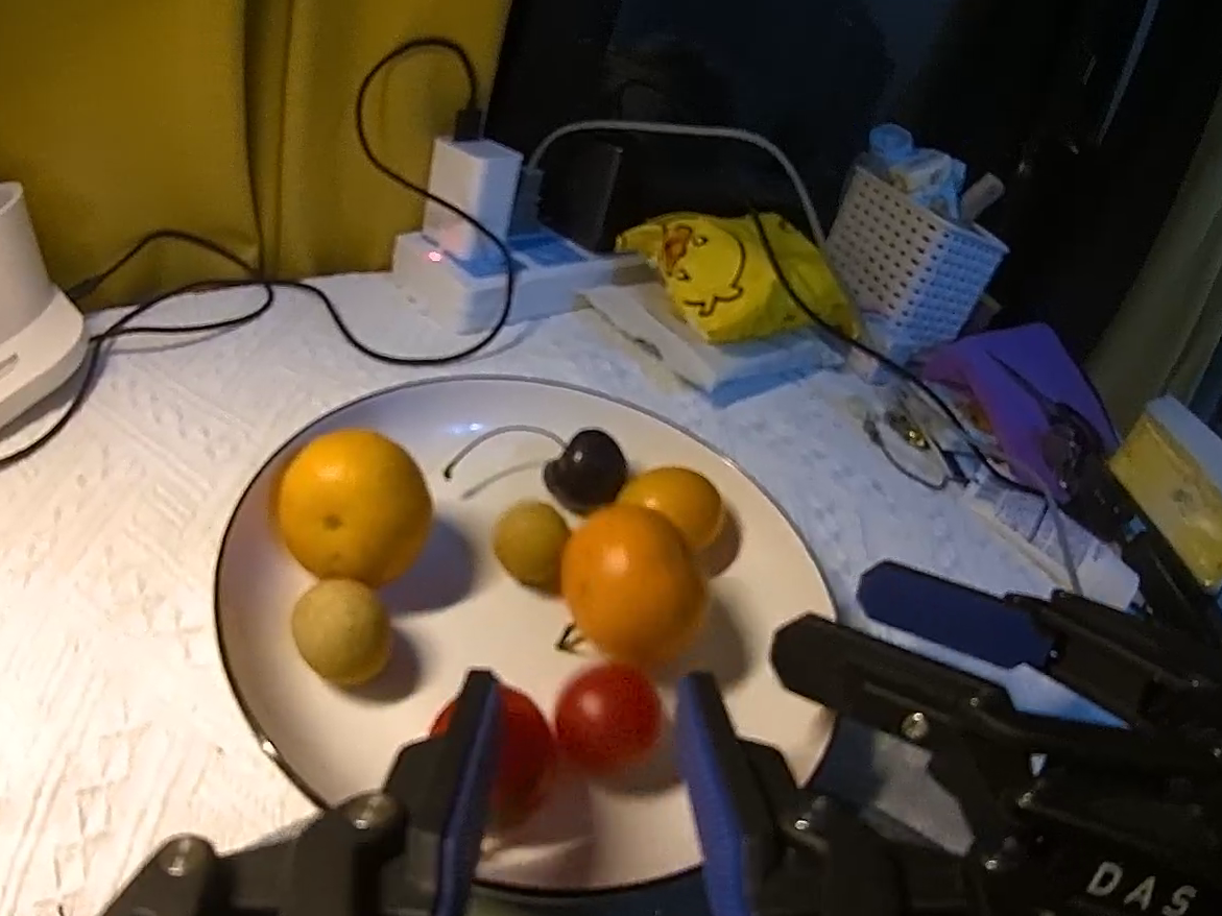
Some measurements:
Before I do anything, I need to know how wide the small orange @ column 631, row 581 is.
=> 3.4 cm
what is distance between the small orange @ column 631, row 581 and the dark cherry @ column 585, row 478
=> 6.3 cm
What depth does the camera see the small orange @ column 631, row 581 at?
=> 15.5 cm
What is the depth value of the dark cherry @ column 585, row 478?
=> 20.9 cm
